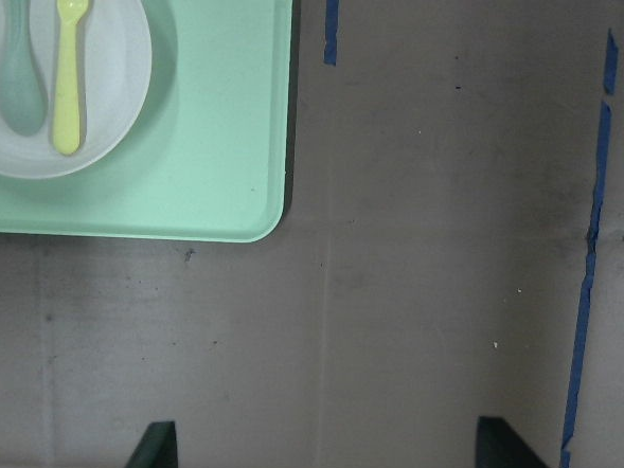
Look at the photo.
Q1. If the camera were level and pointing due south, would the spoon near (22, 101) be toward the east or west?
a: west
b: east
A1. b

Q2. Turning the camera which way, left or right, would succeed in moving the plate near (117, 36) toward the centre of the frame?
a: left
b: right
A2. a

